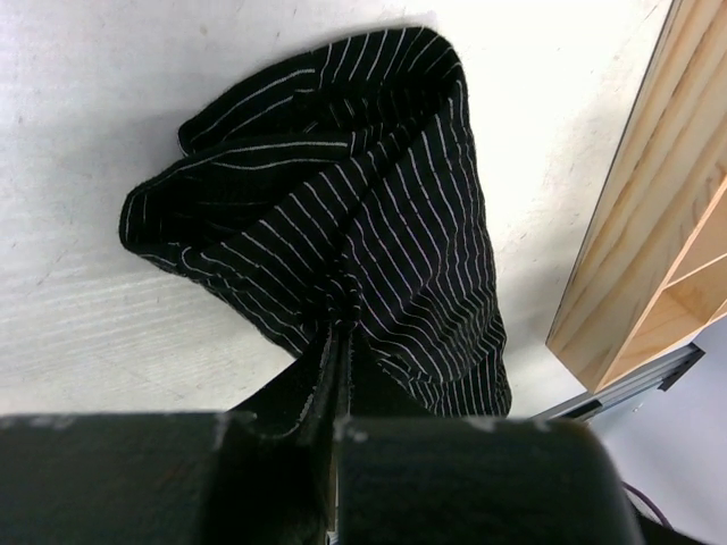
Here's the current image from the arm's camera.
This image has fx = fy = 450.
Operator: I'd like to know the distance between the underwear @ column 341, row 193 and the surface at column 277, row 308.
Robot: 0.044 m
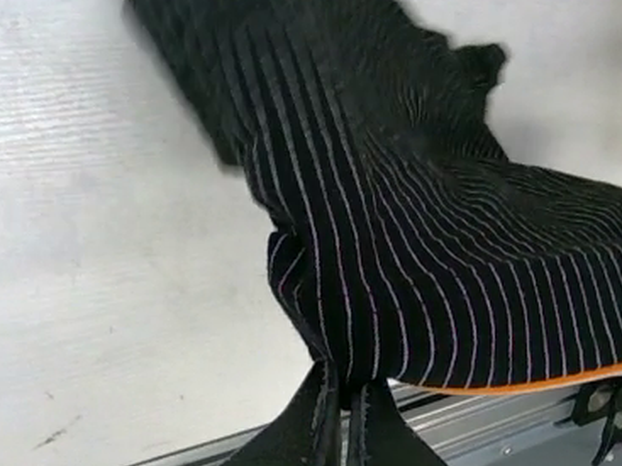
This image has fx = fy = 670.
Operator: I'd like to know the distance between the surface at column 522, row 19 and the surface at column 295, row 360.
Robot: 0.244 m
